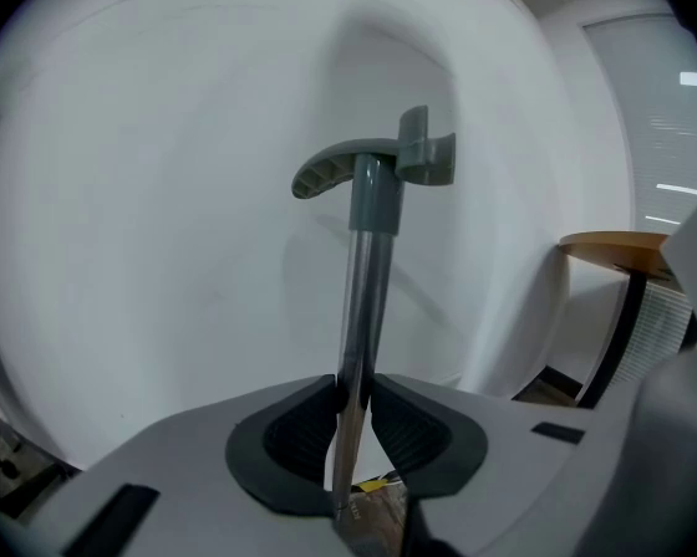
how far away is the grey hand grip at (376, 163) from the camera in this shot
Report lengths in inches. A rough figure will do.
3 inches.
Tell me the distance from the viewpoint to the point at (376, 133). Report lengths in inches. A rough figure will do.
7 inches.
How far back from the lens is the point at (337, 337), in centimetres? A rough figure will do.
20 centimetres.
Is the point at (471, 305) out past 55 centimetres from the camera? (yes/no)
No.
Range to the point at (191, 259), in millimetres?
139 millimetres.
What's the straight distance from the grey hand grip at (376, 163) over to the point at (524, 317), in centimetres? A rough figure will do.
60 centimetres.
